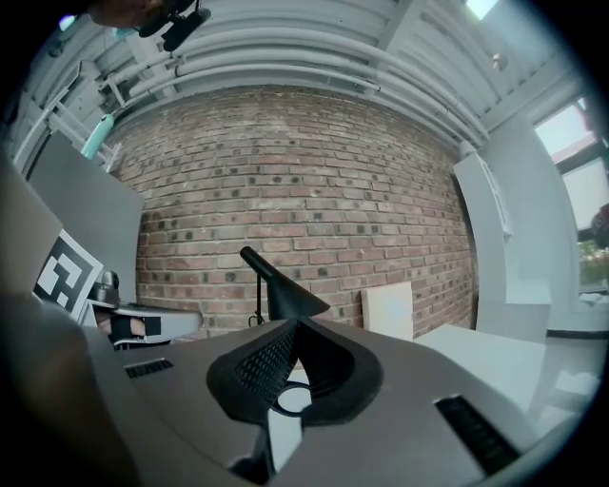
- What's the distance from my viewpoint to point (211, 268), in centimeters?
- 49.8 centimeters, roughly.
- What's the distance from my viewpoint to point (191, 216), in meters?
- I'd say 0.511 meters.
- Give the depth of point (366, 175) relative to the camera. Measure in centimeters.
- It's roughly 67.8 centimeters from the lens.
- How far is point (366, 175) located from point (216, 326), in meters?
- roughly 0.983 meters
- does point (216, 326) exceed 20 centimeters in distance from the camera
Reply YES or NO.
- YES
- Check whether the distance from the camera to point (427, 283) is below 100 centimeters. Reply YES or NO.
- YES
